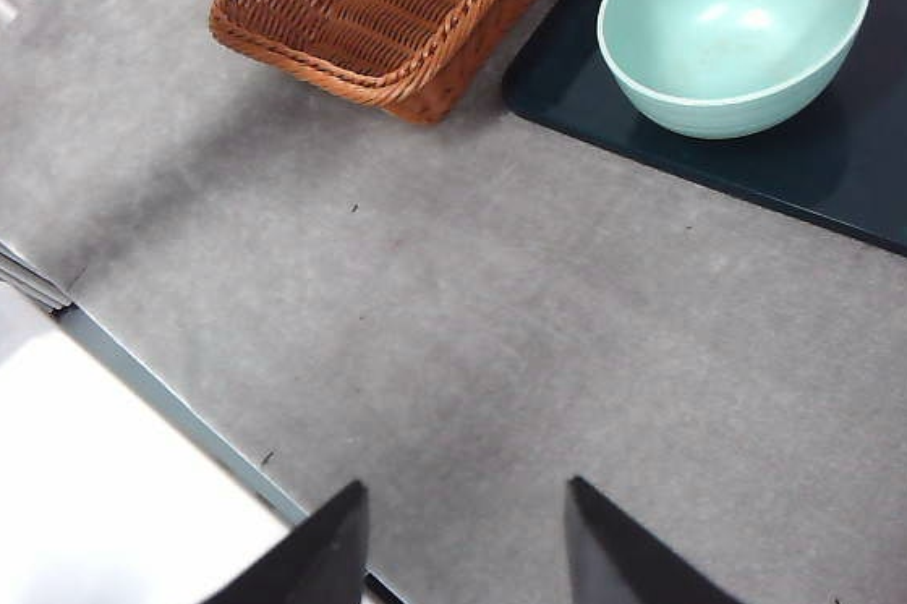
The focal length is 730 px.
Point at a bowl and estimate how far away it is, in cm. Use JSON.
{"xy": [734, 31], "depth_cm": 39.2}
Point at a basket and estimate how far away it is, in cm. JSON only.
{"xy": [387, 15], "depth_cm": 50.0}
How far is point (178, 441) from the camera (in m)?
0.418
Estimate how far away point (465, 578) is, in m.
0.329
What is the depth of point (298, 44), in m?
0.513
